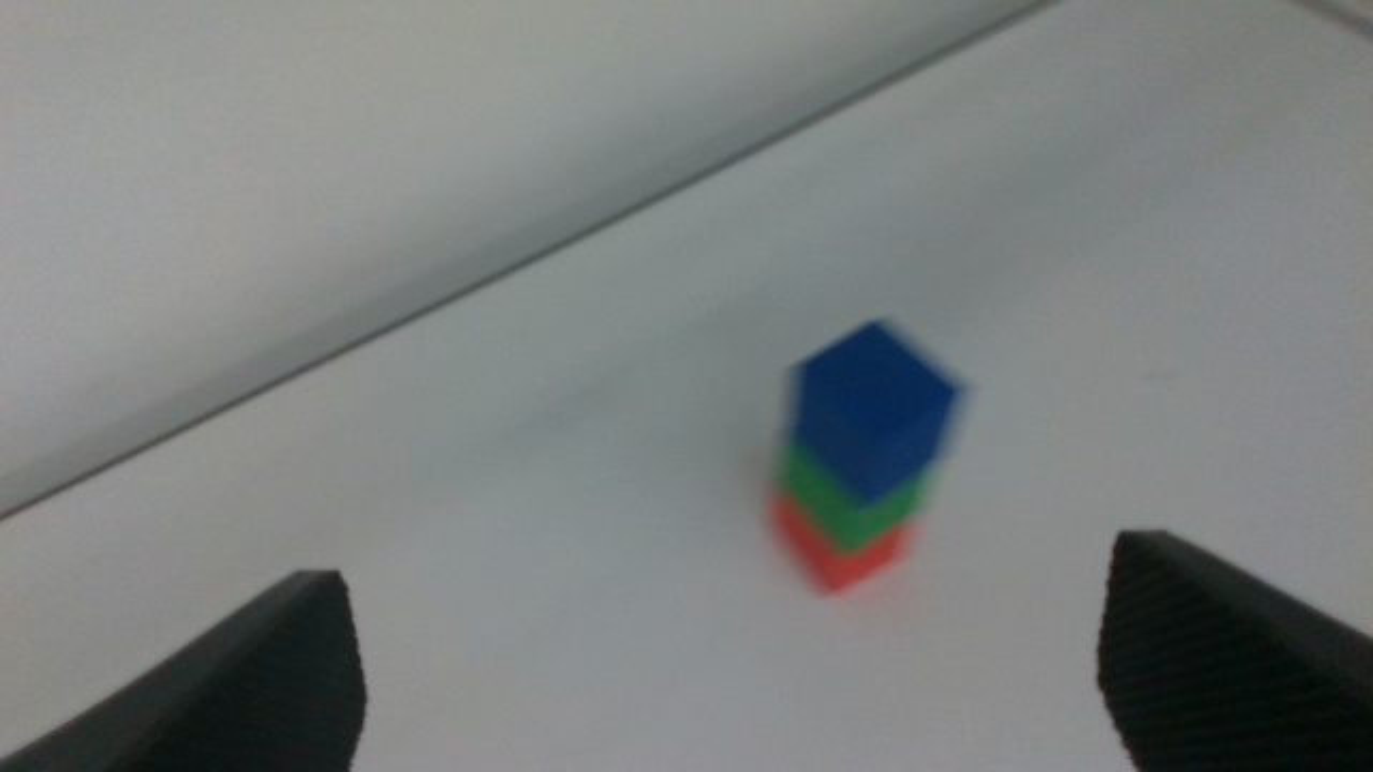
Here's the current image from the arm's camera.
Does the blue cube stretch wider than 30 mm? yep
